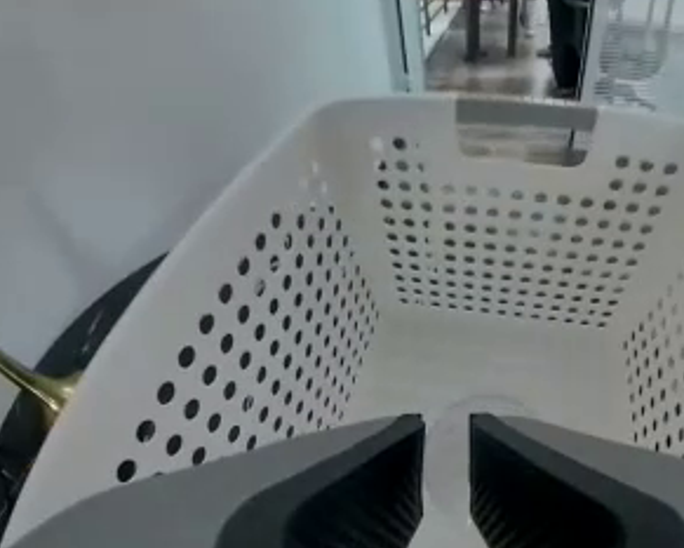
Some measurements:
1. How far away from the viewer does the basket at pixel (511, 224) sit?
The scene depth at the basket at pixel (511, 224) is 218 millimetres.
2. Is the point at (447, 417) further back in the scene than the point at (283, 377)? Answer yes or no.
yes
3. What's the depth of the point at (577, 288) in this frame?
The camera is separated from the point at (577, 288) by 233 millimetres.
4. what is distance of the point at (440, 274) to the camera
The distance between the camera and the point at (440, 274) comes out to 278 millimetres.
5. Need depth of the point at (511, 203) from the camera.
The point at (511, 203) appears at a camera distance of 206 millimetres.
